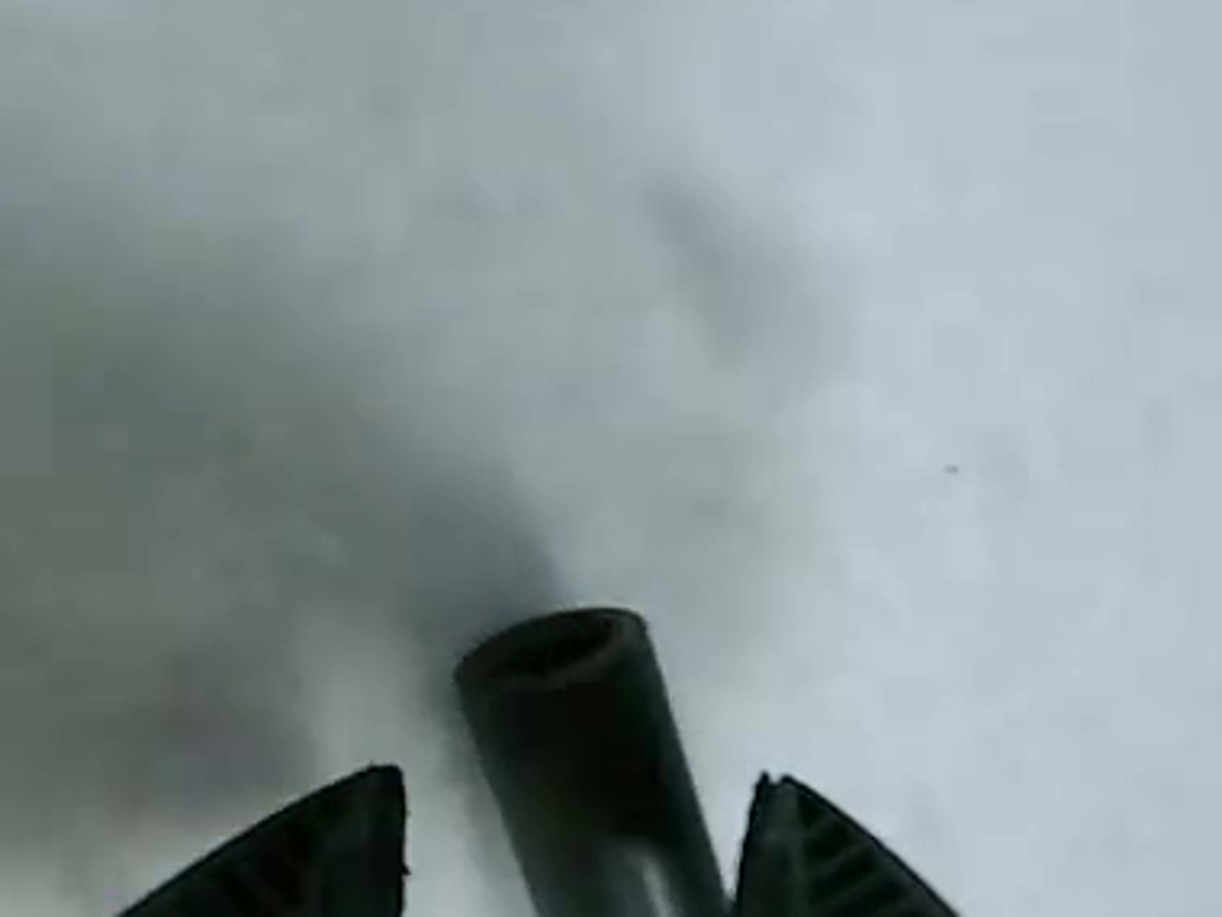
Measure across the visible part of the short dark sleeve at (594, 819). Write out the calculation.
Actual size ≈ 1.6 cm
Opposite edges: (511, 847), (691, 787)
Size in pixels = √((691 − 511)² + (847 − 787)²) = 190 px
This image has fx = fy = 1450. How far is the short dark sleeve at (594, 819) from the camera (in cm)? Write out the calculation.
Depth = focal length × actual size / size in pixels = 1450 × 1.6 / 190 = 12.2 cm
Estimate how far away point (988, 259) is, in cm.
15.1
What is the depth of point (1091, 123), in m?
0.16
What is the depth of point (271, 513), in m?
0.11
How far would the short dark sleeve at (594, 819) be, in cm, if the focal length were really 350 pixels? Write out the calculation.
Depth = focal length × actual size / size in pixels = 350 × 1.6 / 190 = 2.9 cm
